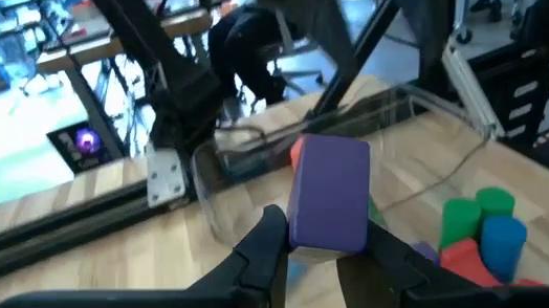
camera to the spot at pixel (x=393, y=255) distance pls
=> 7.1cm
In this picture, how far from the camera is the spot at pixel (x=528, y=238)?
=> 31.3cm
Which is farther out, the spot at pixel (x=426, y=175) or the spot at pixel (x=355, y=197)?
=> the spot at pixel (x=426, y=175)
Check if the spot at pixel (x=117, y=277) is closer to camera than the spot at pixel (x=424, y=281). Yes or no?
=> no
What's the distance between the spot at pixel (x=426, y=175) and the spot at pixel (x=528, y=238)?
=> 12.5cm
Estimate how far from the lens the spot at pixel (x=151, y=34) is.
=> 37.9cm
